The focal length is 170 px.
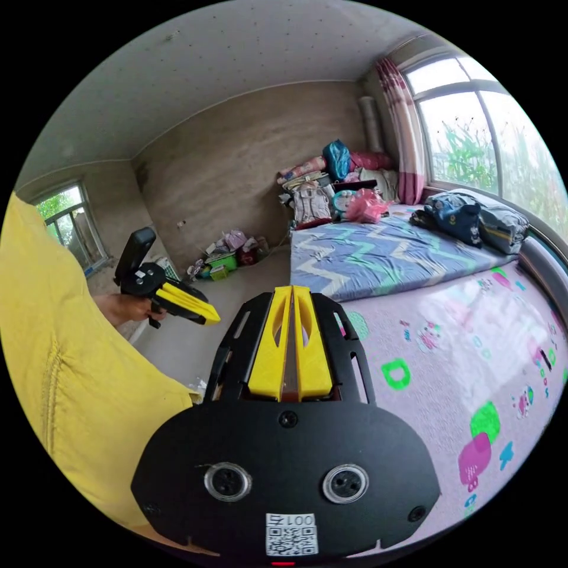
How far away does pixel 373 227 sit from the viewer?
1.131 m

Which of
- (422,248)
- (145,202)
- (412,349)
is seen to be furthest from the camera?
(145,202)

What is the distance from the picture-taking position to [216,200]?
8.381 feet

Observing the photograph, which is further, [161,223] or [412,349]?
[161,223]

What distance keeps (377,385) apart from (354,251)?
719 mm

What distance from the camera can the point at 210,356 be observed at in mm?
1588

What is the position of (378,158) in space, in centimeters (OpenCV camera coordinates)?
(144.7, -200.5, 179.9)

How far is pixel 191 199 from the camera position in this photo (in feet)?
8.266

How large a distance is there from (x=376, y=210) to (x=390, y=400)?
1.355 m

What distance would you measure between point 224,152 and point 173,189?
3.963 feet

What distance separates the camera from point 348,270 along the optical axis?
2.410 feet

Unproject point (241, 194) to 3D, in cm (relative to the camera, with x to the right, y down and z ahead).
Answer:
(-72.4, -164.7, 251.5)

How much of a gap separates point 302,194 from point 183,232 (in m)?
2.571

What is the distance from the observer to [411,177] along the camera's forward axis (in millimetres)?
1472

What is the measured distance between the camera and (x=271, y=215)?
2710mm

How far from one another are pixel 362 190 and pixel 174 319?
9.904 ft

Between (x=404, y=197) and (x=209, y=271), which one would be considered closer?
(x=404, y=197)

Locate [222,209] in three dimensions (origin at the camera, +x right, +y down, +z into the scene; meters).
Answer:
(-1.105, -1.446, 2.649)

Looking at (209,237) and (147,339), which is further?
(209,237)

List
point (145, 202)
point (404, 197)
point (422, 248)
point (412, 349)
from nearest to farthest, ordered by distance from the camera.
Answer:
1. point (412, 349)
2. point (422, 248)
3. point (404, 197)
4. point (145, 202)

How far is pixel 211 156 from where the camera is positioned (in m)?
2.132

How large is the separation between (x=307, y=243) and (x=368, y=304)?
0.672m

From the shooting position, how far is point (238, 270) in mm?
2968
